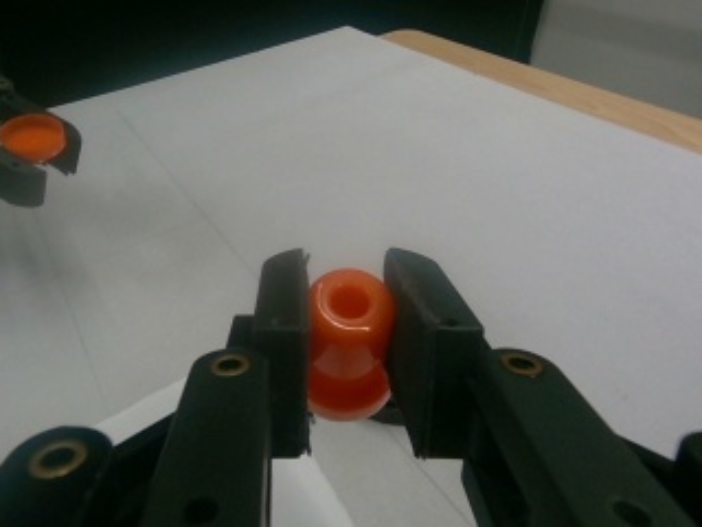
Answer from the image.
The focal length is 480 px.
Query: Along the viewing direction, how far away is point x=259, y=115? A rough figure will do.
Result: 40 cm
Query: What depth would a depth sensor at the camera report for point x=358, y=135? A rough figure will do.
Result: 37 cm
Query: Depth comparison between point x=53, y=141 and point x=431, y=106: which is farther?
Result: Point x=431, y=106
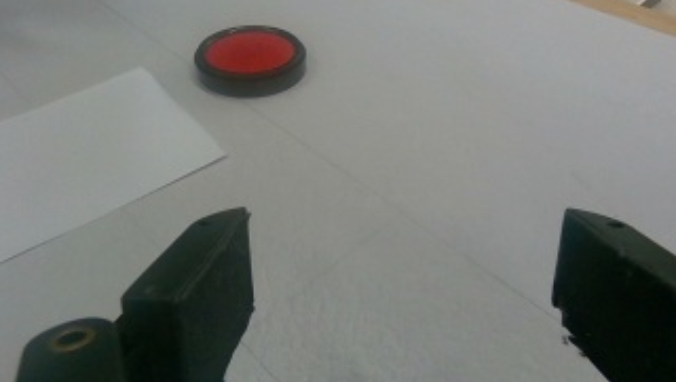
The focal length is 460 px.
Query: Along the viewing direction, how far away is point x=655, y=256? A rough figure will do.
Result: 7 cm
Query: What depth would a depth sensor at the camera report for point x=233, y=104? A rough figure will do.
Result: 28 cm
